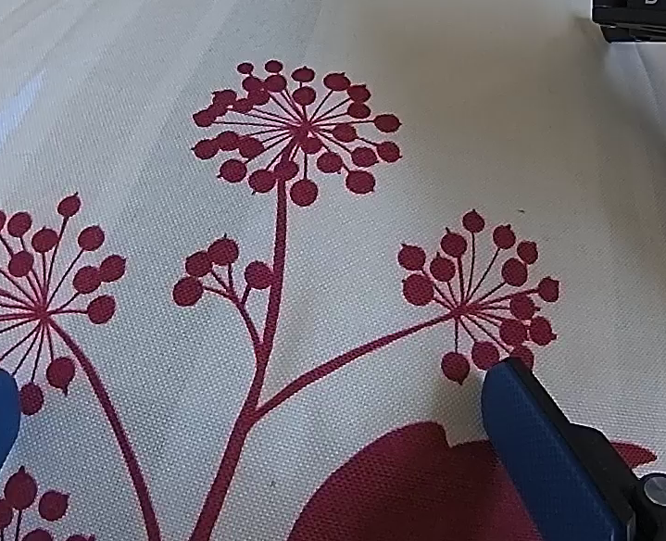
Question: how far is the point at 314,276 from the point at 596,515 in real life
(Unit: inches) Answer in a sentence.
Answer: I get 3.1 inches.

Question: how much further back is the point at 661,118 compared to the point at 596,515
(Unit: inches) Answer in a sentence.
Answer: The point at 661,118 is farther by 4.0 inches.

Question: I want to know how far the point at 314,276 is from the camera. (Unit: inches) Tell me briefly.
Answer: Looks like 5.1 inches.

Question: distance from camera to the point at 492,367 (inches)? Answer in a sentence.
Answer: The depth is 4.8 inches.

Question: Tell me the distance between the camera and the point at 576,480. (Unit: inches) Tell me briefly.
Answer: Looks like 3.1 inches.

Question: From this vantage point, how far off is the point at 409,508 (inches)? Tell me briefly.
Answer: 4.1 inches, roughly.

